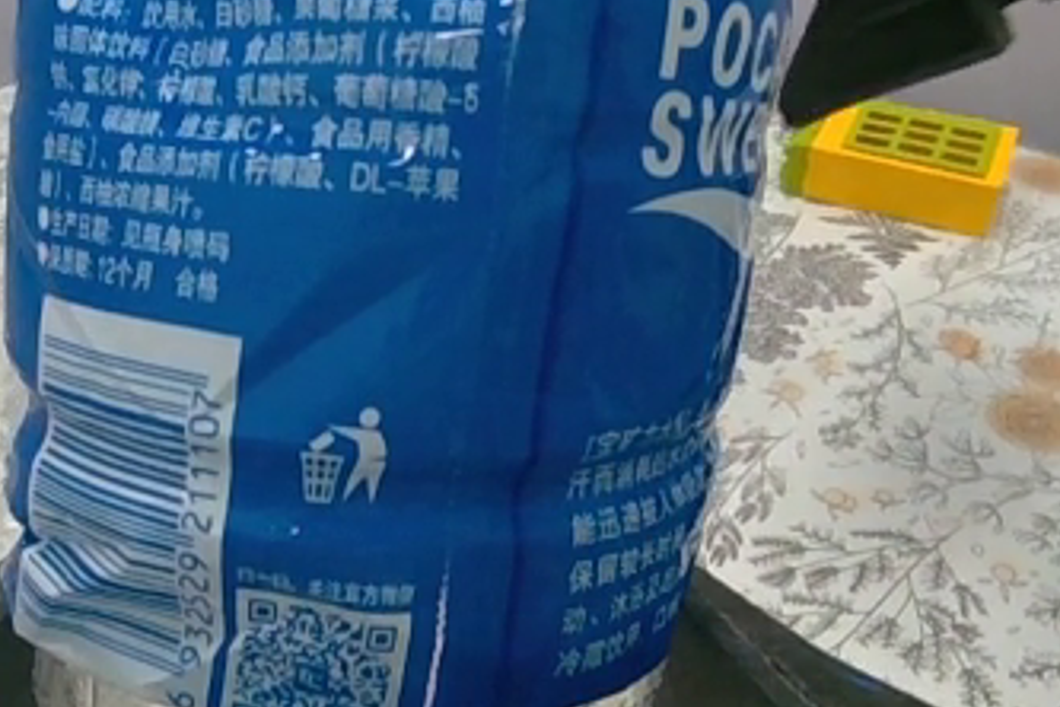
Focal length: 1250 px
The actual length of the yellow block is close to 10.6 cm.
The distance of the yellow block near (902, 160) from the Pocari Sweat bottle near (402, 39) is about 64.0 cm.
